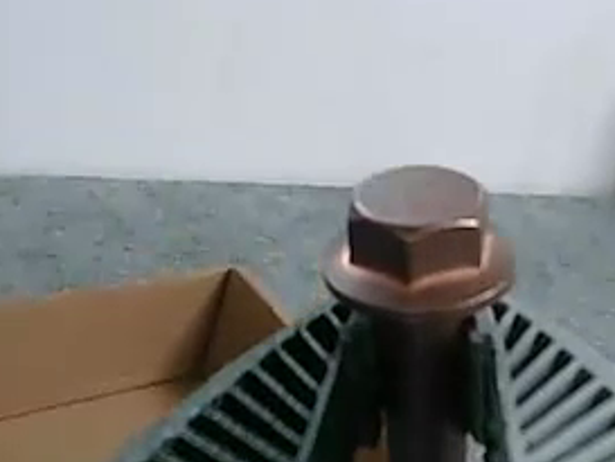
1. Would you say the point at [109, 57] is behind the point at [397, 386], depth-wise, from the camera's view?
Yep.
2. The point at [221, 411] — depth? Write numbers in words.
Four inches.
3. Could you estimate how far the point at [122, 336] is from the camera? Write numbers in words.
Fifteen inches.
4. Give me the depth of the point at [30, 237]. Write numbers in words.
Eighteen inches.
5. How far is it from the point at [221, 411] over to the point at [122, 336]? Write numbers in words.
Ten inches.
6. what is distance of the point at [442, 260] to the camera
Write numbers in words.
Five inches.
